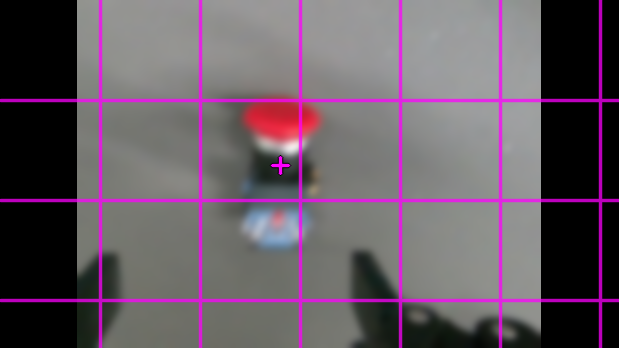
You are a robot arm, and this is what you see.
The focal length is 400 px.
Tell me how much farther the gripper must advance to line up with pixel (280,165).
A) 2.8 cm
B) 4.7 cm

B) 4.7 cm

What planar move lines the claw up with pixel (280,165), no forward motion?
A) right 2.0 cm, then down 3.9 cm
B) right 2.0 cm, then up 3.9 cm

B) right 2.0 cm, then up 3.9 cm

